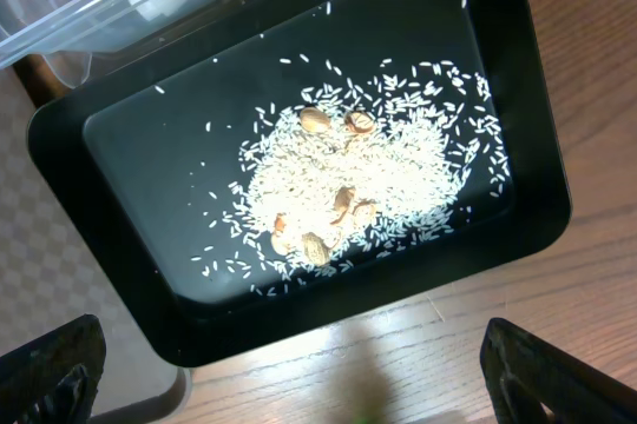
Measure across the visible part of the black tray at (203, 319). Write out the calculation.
Real size ≈ 26.8 cm
Edges: (80, 234), (541, 77)
Apparent size = √((541 - 80)² + (234 - 77)²) = 487 px
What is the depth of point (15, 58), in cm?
14.2
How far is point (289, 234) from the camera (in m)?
0.26
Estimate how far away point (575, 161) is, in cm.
24.5
